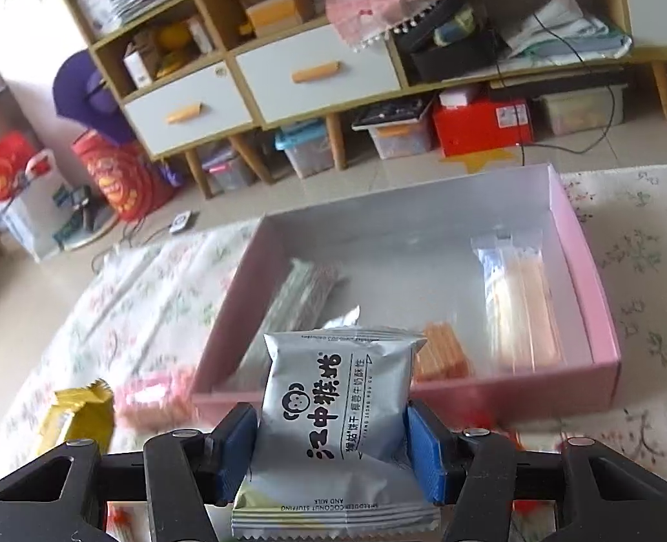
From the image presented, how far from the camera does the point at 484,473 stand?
0.075m

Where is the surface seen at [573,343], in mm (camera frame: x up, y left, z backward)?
(-44, -150, -272)

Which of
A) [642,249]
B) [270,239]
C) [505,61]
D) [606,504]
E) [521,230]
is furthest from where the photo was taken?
[505,61]

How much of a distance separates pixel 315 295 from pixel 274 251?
3.24 inches

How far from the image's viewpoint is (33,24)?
52.50 inches

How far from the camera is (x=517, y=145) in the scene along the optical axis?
1.061 metres

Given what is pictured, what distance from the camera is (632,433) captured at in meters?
0.213

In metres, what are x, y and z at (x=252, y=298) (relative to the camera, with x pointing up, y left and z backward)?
(-0.021, 0.063, -0.372)

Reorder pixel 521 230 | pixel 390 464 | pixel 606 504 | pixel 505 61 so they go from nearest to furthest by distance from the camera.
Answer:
pixel 606 504
pixel 390 464
pixel 521 230
pixel 505 61

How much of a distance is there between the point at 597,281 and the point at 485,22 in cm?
89.2

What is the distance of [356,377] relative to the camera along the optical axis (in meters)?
0.122

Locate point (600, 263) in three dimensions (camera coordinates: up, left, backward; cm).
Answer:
(0.8, -19.4, -31.2)

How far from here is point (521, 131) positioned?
1041 millimetres

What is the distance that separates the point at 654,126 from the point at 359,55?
2.393 feet

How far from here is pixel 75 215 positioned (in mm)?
1709

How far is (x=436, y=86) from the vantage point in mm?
1030

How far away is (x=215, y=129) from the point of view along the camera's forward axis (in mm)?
1234

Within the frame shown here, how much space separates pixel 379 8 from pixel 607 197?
0.769m

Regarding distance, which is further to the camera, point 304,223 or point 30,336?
point 30,336

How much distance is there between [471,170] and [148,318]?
833 millimetres

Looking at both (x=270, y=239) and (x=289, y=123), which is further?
(x=289, y=123)

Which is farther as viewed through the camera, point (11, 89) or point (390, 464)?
point (11, 89)

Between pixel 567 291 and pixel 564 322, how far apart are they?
2.9cm
